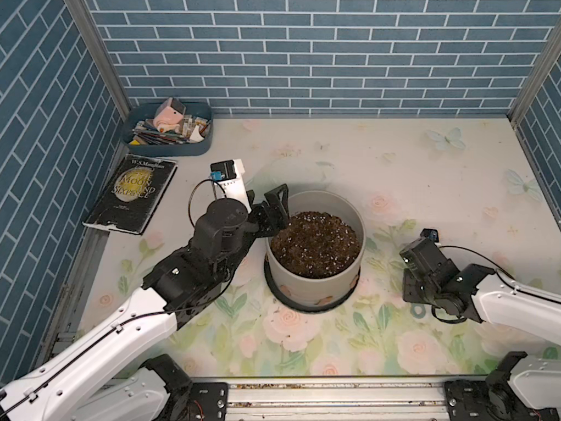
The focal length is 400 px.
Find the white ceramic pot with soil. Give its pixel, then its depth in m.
(318, 260), 0.827 m
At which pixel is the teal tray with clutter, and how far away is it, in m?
(170, 126), 1.130 m
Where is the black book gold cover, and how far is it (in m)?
(132, 193), 1.035 m
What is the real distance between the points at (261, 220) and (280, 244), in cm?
21.3
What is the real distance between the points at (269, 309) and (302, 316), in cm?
7.3
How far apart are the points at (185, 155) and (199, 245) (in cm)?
62.8
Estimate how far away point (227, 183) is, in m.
0.639
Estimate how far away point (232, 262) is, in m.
0.587
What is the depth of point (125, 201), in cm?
102.3
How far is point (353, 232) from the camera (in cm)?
87.1
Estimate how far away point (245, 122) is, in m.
1.223
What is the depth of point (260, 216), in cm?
65.5
